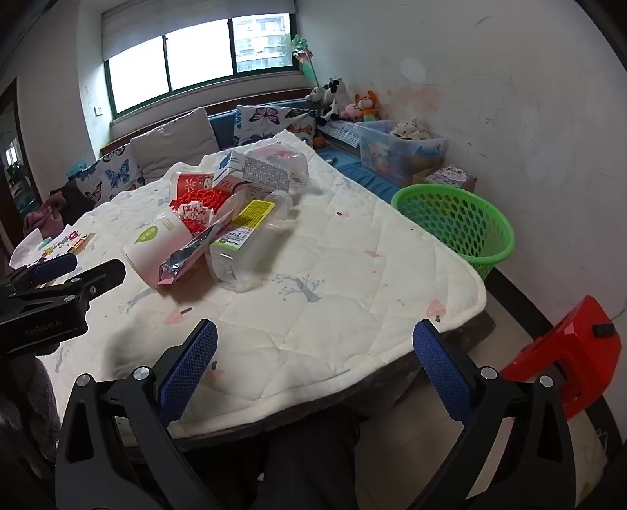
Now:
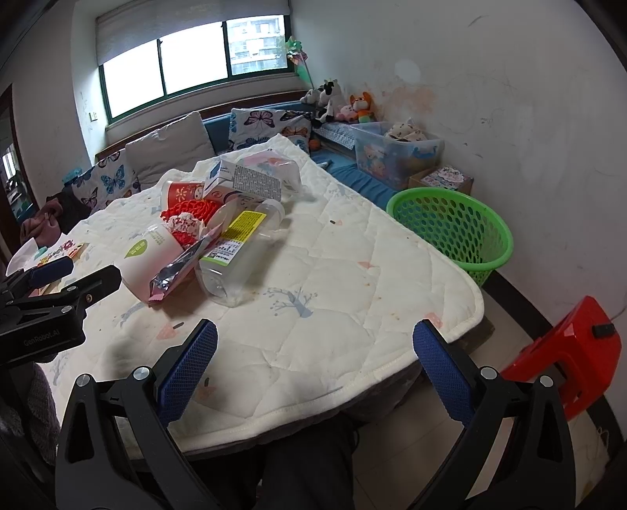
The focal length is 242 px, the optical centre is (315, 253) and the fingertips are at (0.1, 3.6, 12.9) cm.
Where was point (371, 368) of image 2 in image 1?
[378, 350]
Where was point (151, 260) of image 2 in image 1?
[161, 245]
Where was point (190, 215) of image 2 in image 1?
[200, 203]
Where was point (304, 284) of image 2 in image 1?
[312, 271]
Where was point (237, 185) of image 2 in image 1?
[247, 176]
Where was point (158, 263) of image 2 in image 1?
[168, 249]
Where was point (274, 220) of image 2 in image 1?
[282, 210]
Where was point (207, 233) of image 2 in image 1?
[218, 220]
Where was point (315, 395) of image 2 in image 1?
[323, 377]
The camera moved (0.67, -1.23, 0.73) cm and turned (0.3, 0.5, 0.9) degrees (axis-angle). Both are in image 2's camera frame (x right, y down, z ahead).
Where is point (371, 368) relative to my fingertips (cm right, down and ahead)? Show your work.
Same point in image 1: (378, 350)
Lens distortion: too large to triangulate
Depth by eye ≈ 18.6 cm
Right of the camera ≈ 4.8 cm
Down from the camera ≈ 9.8 cm
Offset = (right, down, depth) - fingertips = (4.8, 9.8, 18.6) - (0.1, 3.6, 12.9) = (4.7, 6.2, 5.7) cm
Would closing now pinch that exact spot? no
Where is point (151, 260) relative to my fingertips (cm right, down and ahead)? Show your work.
Same point in image 1: (161, 245)
Lens distortion: too large to triangulate
Depth by eye ≈ 22.9 cm
Right of the camera ≈ -18.6 cm
Down from the camera ≈ 0.8 cm
Offset = (right, down, depth) - fingertips = (-18.6, 0.8, 22.9) - (0.1, 3.6, 12.9) = (-18.7, -2.8, 10.0) cm
Would closing now pinch that exact spot? no
